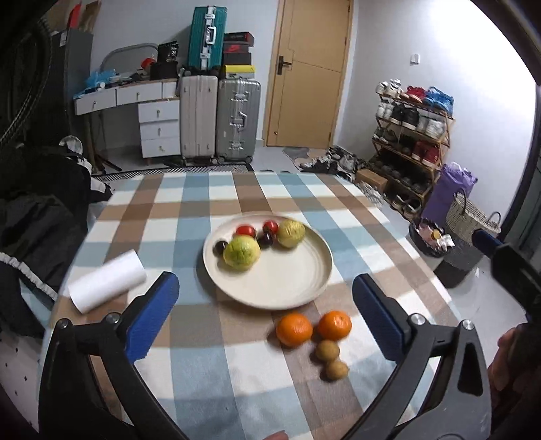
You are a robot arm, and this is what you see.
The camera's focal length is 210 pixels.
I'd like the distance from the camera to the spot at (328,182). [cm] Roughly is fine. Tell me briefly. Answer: Roughly 70 centimeters.
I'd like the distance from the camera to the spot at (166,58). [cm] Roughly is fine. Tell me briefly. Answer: Roughly 131 centimeters.
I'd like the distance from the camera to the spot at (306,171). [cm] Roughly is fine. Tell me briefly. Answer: Roughly 200 centimeters.
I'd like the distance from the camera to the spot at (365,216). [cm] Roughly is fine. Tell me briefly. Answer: Roughly 55 centimeters.
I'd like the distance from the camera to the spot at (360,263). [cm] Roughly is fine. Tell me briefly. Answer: Roughly 40 centimeters.
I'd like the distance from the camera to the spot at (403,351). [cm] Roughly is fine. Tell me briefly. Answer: Roughly 6 centimeters.
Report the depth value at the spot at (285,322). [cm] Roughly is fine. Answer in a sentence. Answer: The spot at (285,322) sits about 25 centimeters away.
